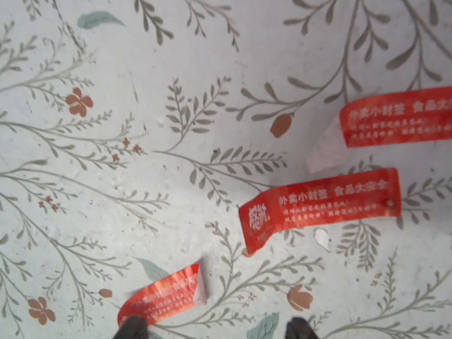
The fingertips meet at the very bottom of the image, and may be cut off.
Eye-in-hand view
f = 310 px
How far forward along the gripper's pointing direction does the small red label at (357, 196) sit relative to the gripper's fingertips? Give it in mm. 58
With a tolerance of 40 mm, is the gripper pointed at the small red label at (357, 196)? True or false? False
